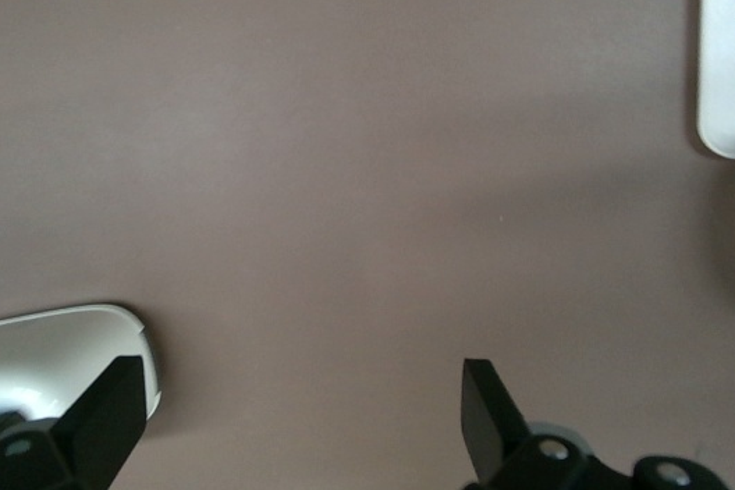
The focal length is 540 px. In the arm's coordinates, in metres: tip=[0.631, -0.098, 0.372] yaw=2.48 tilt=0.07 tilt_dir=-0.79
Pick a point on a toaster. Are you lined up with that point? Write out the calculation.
Toaster: pixel (42, 354)
Spot straight below the gripper: (352, 219)
Error right in the image ≈ -0.255 m
Error up in the image ≈ -0.094 m
Image right, in the arm's axes = (cos(yaw), sin(yaw)) = (cos(2.48), sin(2.48)) = (-0.789, 0.614)
Image up, in the arm's axes = (-sin(yaw), cos(yaw)) = (-0.614, -0.789)
Move = error right × image right + error up × image up = -0.255 × (-0.789, 0.614) + (-0.094) × (-0.614, -0.789) = (0.259, -0.082) m
Goal = tip + move = (0.631, -0.098) + (0.259, -0.082) = (0.890, -0.180) m
Length of the move = √(0.259² + (-0.082)²) = 0.272 m
Lined up (within 0.02 m)? 0.272 ≥ 0.02, so no
